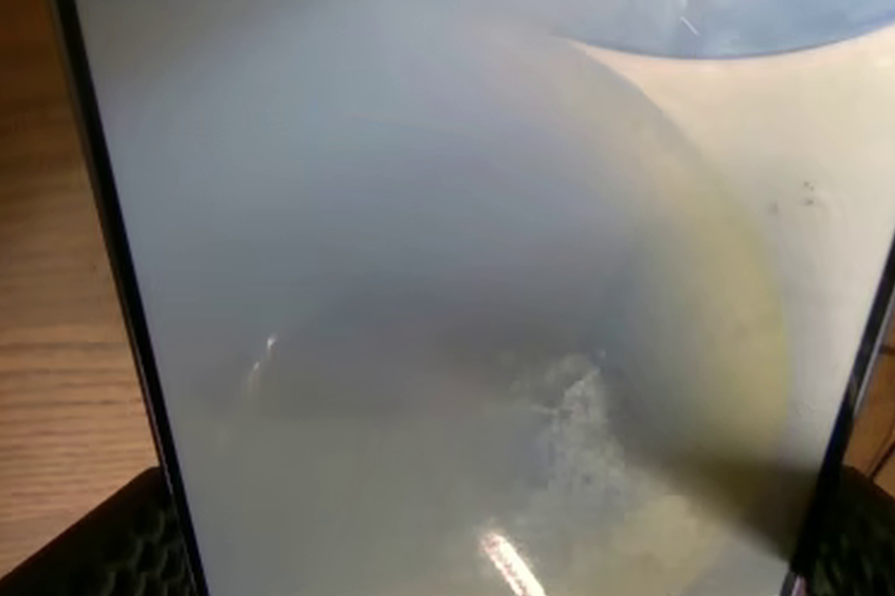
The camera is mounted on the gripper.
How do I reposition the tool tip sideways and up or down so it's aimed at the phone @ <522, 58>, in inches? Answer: 0.2 to the right and 2.3 up
